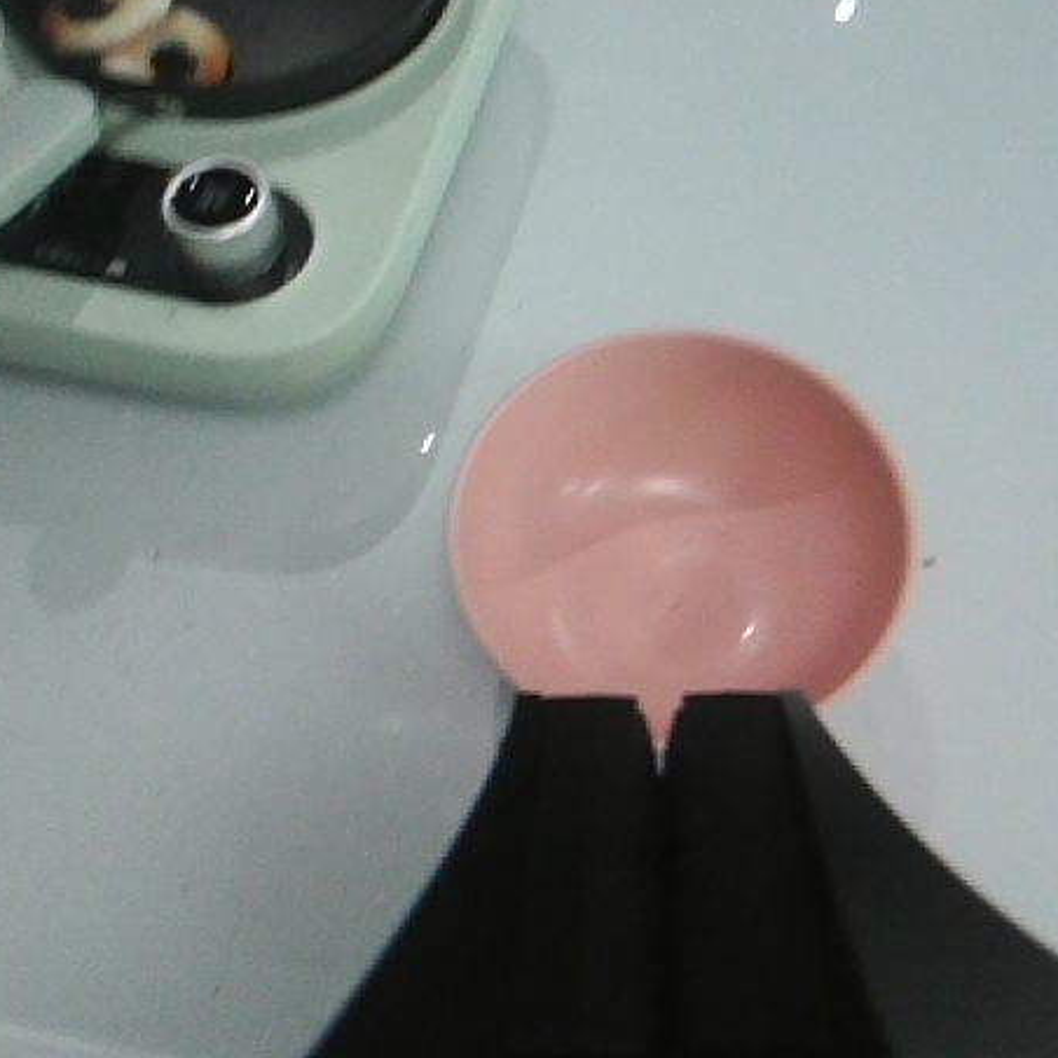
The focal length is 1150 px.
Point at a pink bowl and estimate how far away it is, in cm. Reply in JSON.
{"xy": [679, 518], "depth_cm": 38.4}
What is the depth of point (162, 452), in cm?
39.8
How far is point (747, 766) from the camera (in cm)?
10.1
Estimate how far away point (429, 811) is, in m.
0.34
